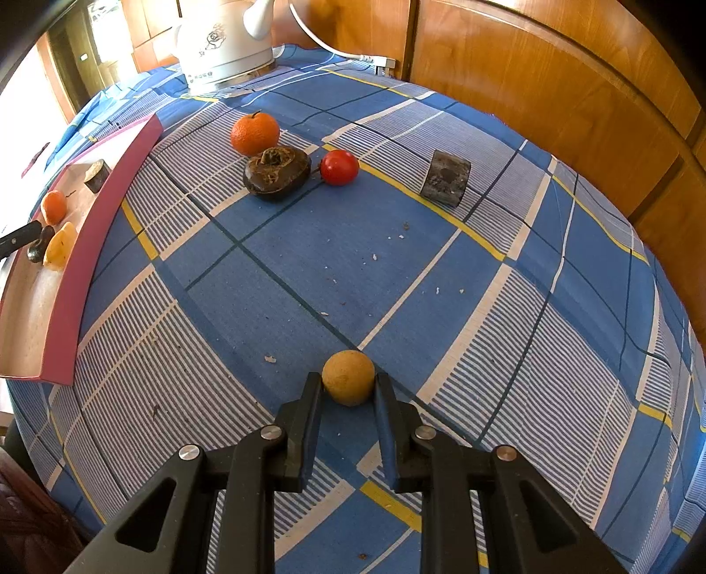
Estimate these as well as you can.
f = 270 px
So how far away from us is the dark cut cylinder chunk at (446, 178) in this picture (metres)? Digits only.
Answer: 0.150
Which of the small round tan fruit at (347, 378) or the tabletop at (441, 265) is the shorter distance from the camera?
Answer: small round tan fruit
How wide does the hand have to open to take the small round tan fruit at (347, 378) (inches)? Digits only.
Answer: 0.9
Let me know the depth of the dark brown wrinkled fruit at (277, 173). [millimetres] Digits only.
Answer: 152
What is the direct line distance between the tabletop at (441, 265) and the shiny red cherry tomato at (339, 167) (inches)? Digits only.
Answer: 3.6
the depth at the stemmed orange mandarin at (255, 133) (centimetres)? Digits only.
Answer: 16.5
